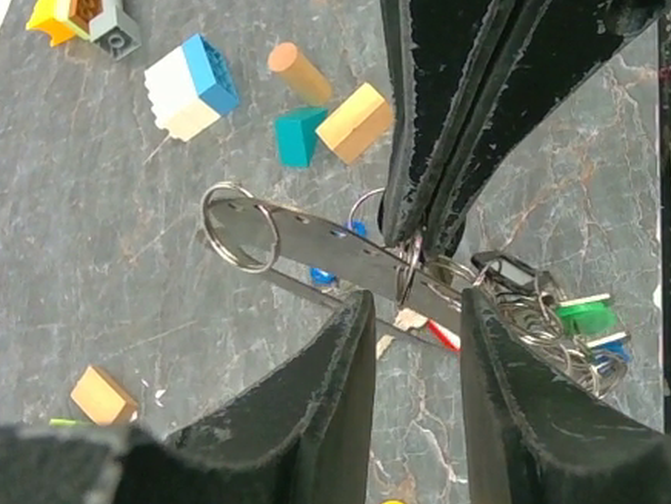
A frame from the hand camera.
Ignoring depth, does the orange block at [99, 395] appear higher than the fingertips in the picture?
no

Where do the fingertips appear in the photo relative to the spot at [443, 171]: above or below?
below

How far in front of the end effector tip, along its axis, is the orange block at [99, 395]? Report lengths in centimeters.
12.1

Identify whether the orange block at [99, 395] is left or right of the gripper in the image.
left

